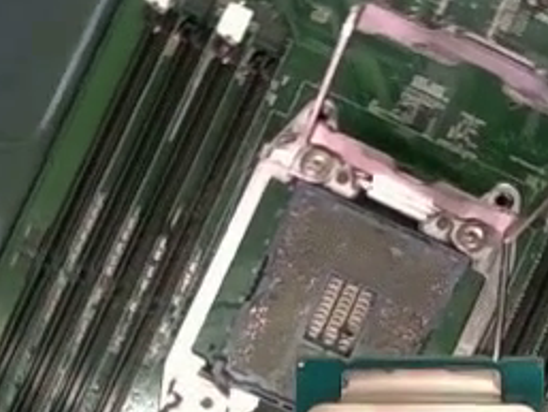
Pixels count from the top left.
Question: Is the spot at x=252, y=127 nearer the camera than the spot at x=438, y=393, or is it the reverse?
A: the spot at x=438, y=393 B: the spot at x=252, y=127
Answer: A: the spot at x=438, y=393

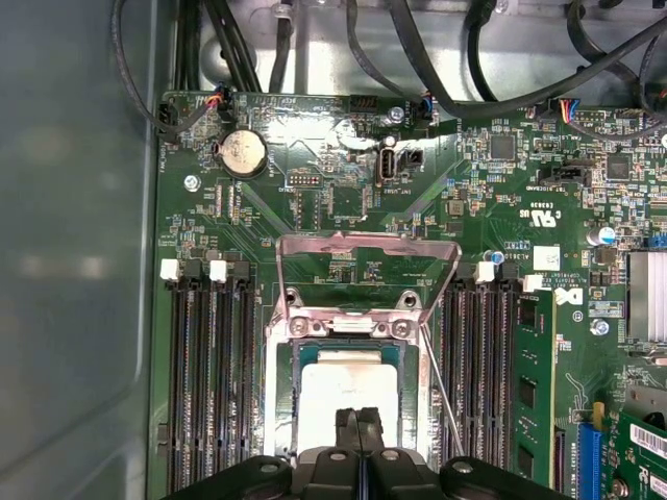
Question: Is the spot at x=265, y=53 nearer the camera than the spot at x=83, y=278, or is it the reverse?
A: the spot at x=83, y=278 B: the spot at x=265, y=53
Answer: A: the spot at x=83, y=278

